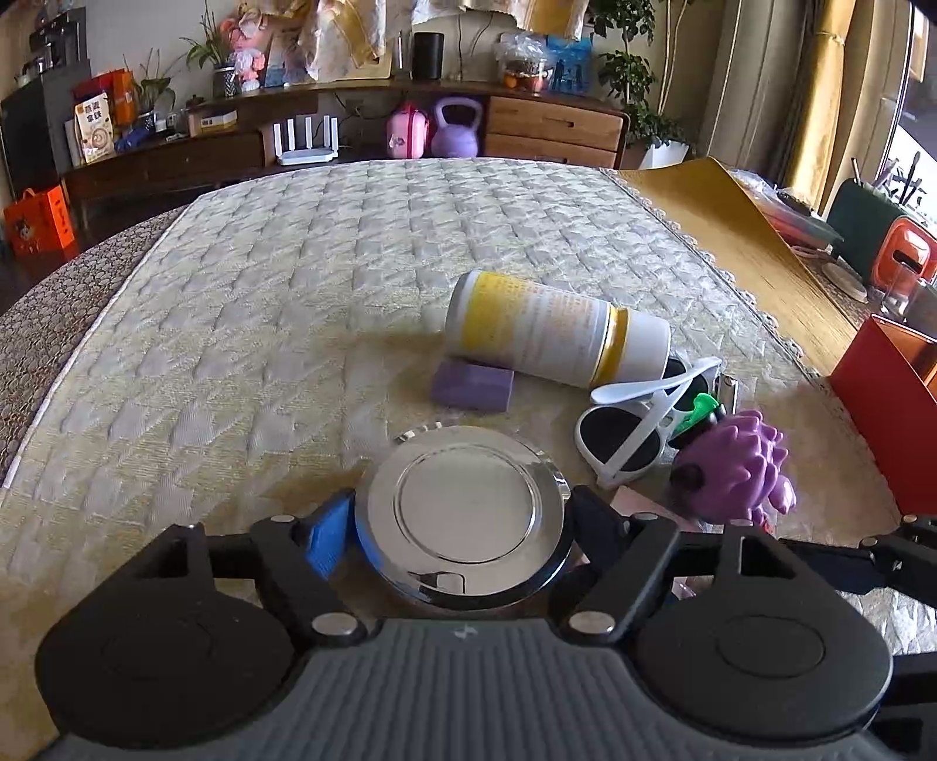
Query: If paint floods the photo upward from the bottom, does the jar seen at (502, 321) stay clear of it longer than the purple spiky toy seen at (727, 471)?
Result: yes
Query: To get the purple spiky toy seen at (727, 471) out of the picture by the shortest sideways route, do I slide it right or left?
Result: right
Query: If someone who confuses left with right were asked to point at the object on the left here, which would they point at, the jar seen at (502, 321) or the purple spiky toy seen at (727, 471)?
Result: the purple spiky toy
